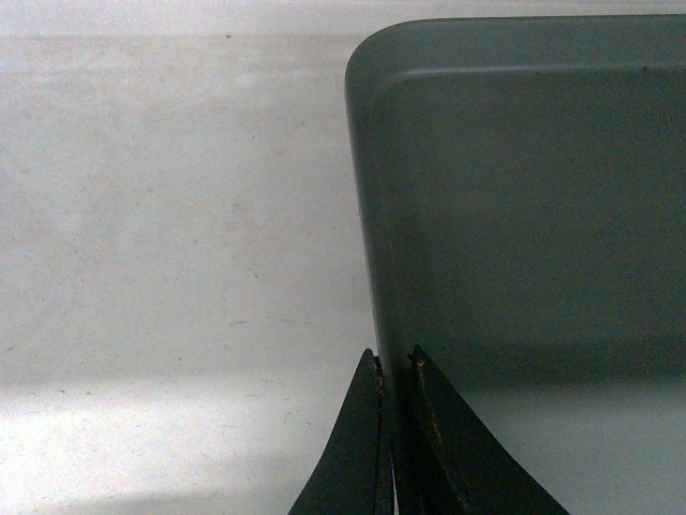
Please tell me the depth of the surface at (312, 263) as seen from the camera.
173 millimetres.
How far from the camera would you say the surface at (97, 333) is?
154 millimetres.
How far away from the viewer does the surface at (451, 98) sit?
154 millimetres.
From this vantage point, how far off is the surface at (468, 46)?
154 millimetres.
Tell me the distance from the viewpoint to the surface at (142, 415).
137 millimetres.
